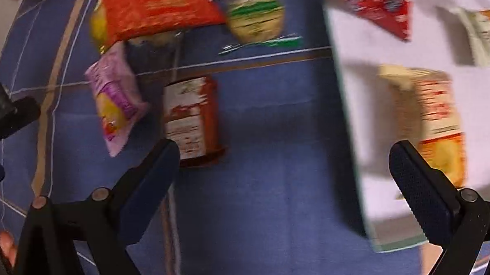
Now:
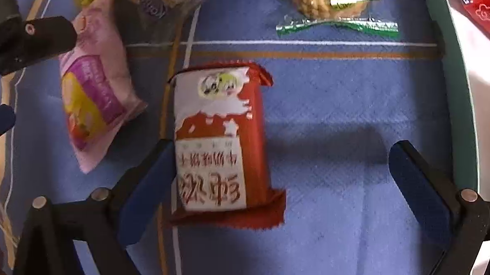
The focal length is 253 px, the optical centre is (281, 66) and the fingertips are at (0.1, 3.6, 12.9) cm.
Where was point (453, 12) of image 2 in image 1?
[344, 19]
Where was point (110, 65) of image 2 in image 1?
[126, 86]
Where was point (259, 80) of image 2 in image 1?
[210, 83]
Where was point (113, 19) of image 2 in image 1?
[125, 59]
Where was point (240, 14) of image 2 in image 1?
[202, 46]
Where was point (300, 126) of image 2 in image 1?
[240, 110]
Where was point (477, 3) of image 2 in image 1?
[366, 7]
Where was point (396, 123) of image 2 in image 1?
[304, 102]
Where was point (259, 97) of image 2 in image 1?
[212, 94]
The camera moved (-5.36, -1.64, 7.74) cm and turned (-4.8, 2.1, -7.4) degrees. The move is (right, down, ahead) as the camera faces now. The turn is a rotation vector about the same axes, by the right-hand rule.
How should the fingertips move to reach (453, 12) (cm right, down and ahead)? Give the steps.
Same point in image 1: (344, 19)
Lens distortion: too large to triangulate
Estimated depth: about 14.0 cm
Right of the camera: about 11.7 cm
Down from the camera: about -3.7 cm
Offset = (right, down, depth) - fingertips = (11.7, -3.7, 14.0) - (0.1, 3.6, 12.9) = (11.6, -7.3, 1.1) cm
Between the fingers? no
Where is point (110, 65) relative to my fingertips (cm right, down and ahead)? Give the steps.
Same point in image 1: (126, 86)
Lens distortion: large, but it has little effect on this depth
Without the rotation = (126, 86) rotated by (4.8, -2.1, 7.4) degrees = (113, 44)
Disparity in y = 44 - 65 = -21 px
Pixels from centre = 44 - 66 = -22 px
Depth = (focal length * move down - pixels from centre * move ahead) / disparity = (253 * (-1.64) - (-22) * 7.74) / (-21) = (-414.92 - (-170.28)) / (-21) = -244.64 / (-21) = 11.6 cm
Right of the camera: about -9.4 cm
Down from the camera: about -0.1 cm
Offset = (right, down, depth) - fingertips = (-9.4, -0.1, 11.6) - (0.1, 3.6, 12.9) = (-9.5, -3.7, -1.3) cm
Between the fingers? no
